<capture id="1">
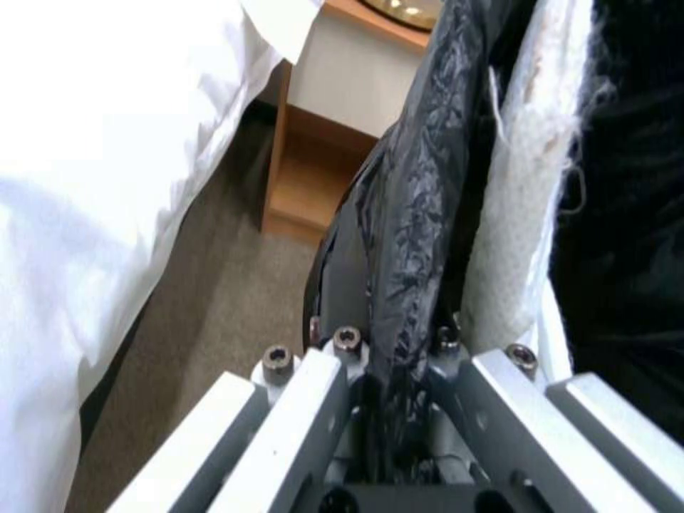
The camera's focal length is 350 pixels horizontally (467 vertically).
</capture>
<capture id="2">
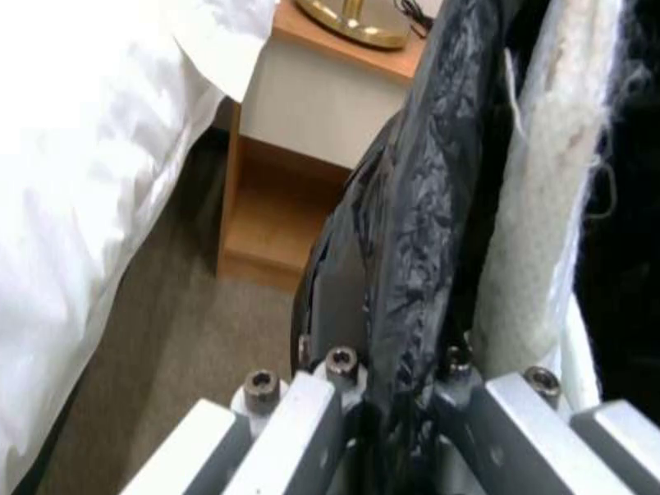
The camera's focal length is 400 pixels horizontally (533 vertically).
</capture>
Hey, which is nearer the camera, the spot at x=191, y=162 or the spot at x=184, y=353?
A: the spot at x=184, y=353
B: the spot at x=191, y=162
A
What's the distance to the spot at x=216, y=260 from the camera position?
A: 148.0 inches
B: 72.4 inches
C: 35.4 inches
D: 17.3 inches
C
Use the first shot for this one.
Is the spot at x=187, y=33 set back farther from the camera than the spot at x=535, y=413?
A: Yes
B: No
A
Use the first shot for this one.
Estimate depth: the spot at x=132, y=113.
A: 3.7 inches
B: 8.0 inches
B
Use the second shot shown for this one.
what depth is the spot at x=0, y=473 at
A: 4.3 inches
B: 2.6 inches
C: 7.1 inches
C
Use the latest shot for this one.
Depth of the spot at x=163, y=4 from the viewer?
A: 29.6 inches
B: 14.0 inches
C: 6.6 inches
B
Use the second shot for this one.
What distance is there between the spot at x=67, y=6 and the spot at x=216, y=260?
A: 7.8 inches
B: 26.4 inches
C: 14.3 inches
B
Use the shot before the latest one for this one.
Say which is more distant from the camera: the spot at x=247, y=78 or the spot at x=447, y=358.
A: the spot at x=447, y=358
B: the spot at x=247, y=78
B
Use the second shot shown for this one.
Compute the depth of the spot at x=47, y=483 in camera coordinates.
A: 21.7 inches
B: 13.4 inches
A
